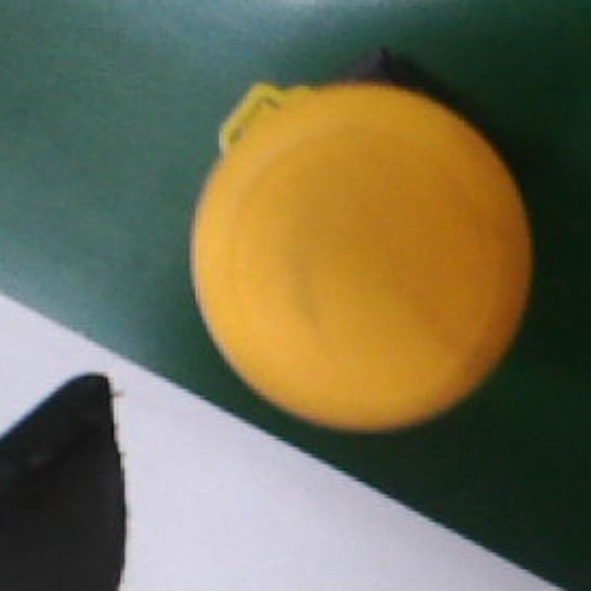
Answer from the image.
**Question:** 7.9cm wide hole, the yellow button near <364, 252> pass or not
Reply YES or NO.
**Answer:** YES

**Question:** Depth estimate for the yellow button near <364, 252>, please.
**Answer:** 126mm

